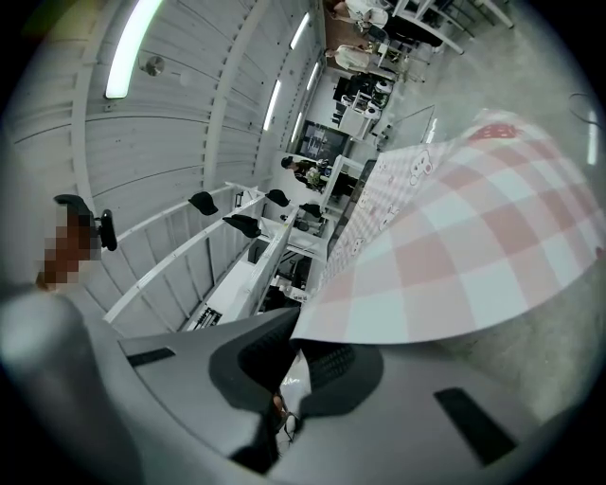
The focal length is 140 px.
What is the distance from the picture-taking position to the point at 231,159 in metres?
1.82

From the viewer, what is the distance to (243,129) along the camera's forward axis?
1.65 meters

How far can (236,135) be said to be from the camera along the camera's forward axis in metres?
1.63

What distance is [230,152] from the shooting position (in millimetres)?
1732

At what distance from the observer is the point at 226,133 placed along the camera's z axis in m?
1.52
